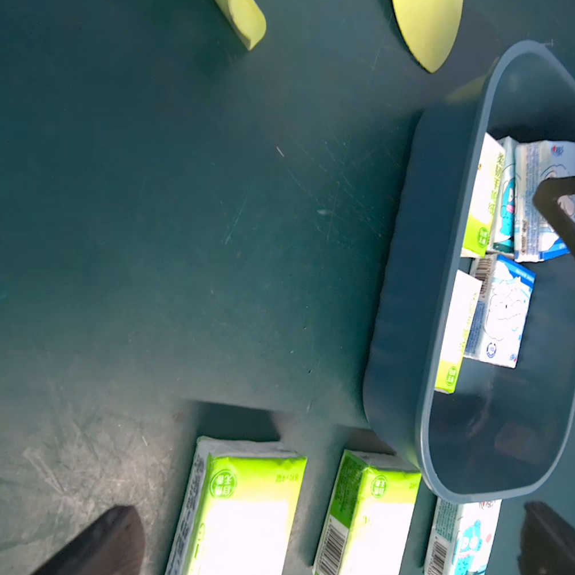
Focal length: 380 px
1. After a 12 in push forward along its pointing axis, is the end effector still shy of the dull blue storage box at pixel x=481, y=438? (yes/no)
No.
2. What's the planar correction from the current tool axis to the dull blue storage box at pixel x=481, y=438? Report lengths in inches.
right: 4.4 / down: 5.5
